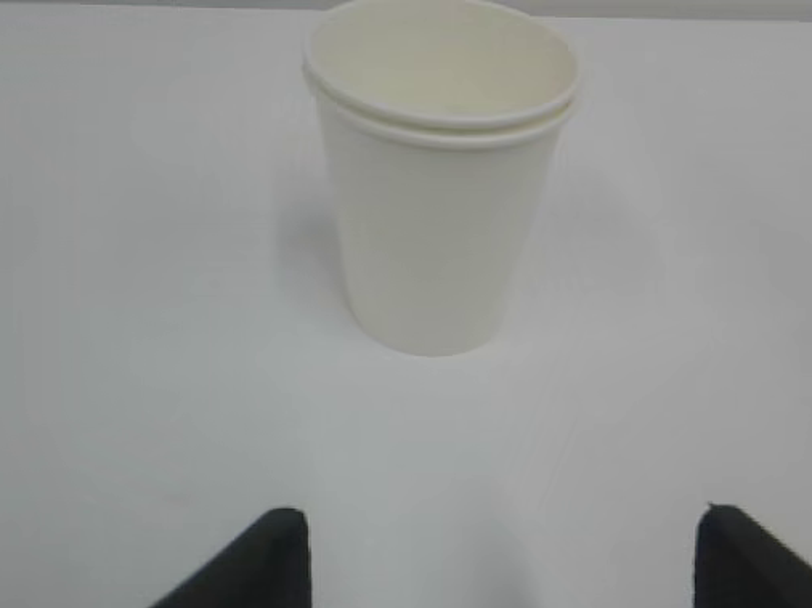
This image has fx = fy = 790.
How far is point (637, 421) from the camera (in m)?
0.238
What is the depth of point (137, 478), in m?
0.205
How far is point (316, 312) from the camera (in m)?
0.257
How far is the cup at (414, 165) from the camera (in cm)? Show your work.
Real size ≈ 6.1 cm
Edges: (322, 134), (536, 207)
Apparent size = √((536 − 322)² + (207 − 134)²) = 226 px
Distance from the camera = focal length × real size / apparent size = 790 × 6.1 / 226 = 21.3 cm
